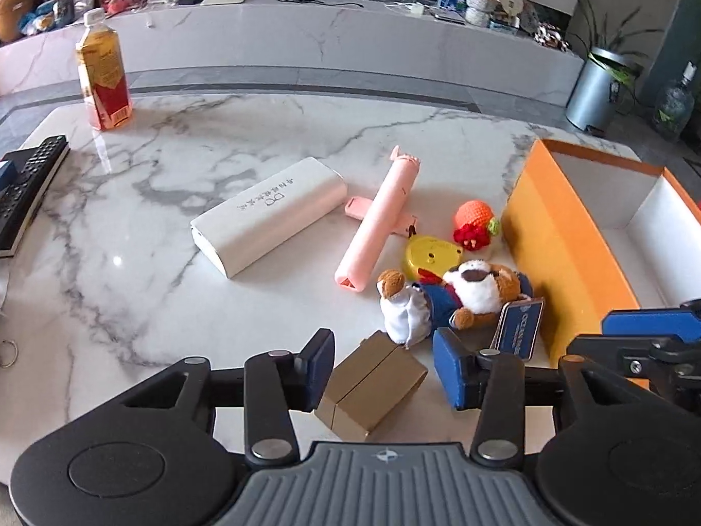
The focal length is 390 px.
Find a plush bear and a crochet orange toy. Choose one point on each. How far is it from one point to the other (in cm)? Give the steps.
Plush bear: at (468, 293), depth ≈ 28.7 cm
Crochet orange toy: at (475, 220), depth ≈ 37.6 cm
Difference across the image ≈ 6.7 cm
Depth difference = 37.6 − 28.7 = 8.9 cm
Straight-line distance = √(difference across the image² + depth difference²) = √(6.7² + 8.9²) = 11.1 cm
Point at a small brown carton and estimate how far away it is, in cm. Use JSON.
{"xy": [371, 385], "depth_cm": 21.9}
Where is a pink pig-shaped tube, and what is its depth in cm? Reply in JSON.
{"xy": [380, 220], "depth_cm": 35.1}
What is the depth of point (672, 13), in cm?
161.5
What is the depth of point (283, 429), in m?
0.064
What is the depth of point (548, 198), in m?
0.331
